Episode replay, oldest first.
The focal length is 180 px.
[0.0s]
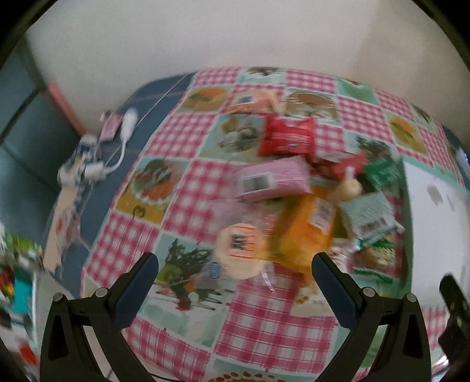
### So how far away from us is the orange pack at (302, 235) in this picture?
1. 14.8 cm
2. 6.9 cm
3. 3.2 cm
1. 14.8 cm

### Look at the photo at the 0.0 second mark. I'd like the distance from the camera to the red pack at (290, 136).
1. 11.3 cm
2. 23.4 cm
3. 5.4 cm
2. 23.4 cm

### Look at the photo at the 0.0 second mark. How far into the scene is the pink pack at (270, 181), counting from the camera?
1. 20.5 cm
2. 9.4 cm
1. 20.5 cm

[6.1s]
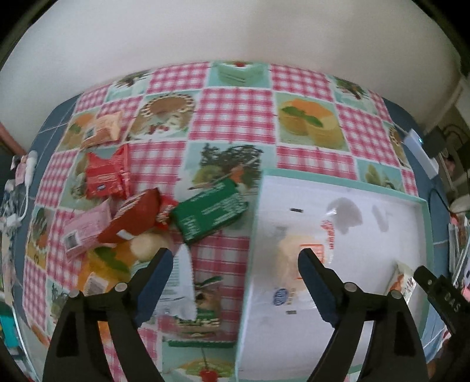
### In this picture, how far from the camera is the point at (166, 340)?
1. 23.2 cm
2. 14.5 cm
2. 14.5 cm

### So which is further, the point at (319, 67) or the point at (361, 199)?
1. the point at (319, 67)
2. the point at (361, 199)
1. the point at (319, 67)

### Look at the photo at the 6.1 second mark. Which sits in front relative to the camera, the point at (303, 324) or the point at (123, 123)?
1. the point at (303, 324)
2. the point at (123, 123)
1. the point at (303, 324)

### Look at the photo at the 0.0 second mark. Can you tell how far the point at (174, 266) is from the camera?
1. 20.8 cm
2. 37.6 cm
1. 20.8 cm

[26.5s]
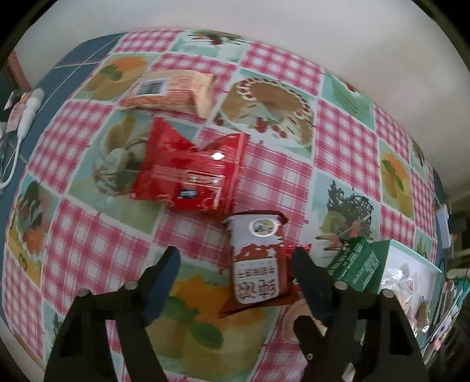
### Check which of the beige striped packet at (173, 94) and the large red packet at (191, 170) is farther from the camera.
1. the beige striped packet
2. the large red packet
1. the beige striped packet

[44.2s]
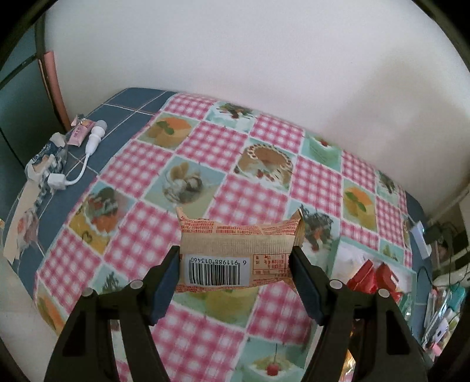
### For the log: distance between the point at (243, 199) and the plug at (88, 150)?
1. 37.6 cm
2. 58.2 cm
1. 37.6 cm

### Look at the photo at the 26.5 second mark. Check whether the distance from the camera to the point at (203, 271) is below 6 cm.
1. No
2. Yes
1. No

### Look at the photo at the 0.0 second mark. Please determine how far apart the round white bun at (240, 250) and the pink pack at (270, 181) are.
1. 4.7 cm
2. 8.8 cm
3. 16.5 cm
2. 8.8 cm

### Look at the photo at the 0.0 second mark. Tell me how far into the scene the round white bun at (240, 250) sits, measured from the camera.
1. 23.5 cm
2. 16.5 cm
2. 16.5 cm

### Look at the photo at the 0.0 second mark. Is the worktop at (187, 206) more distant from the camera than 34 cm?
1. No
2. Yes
1. No

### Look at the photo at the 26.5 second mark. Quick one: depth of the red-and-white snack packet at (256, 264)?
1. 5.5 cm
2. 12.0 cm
2. 12.0 cm

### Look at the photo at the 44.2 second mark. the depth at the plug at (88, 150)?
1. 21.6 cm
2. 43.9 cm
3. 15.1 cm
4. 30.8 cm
4. 30.8 cm

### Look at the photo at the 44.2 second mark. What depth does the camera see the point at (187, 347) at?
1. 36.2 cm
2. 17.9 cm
2. 17.9 cm

